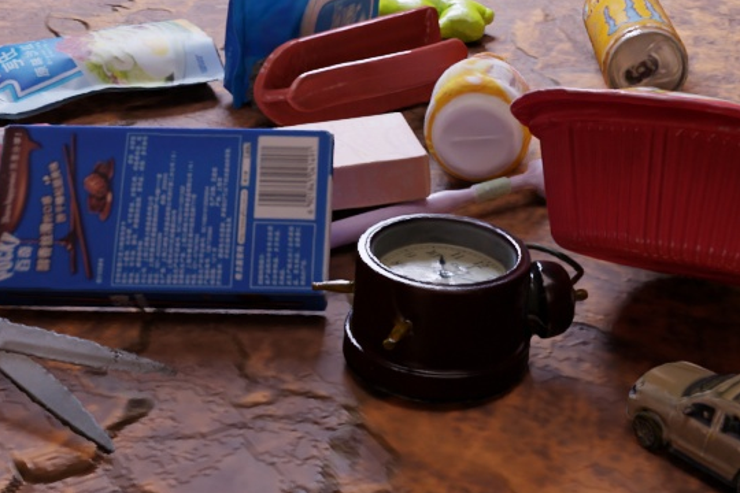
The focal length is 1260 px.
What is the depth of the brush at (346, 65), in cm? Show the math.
Opposite edges: (253, 97), (465, 44)
Physical size parallel to the image plane ≈ 14.0 cm
Size in the image = √((465 - 253)² + (97 - 44)²) = 219 px
Distance = focal length · physical size / size in the image = 1260 · 14.0 / 219 = 80.5 cm
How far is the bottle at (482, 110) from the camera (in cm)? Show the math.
Opposite edges: (478, 54), (477, 182)
Physical size parallel to the image plane ≈ 7.7 cm
Size in the image = √((478 - 477)² + (182 - 54)²) = 128 px
Distance = focal length · physical size / size in the image = 1260 · 7.7 / 128 = 75.8 cm
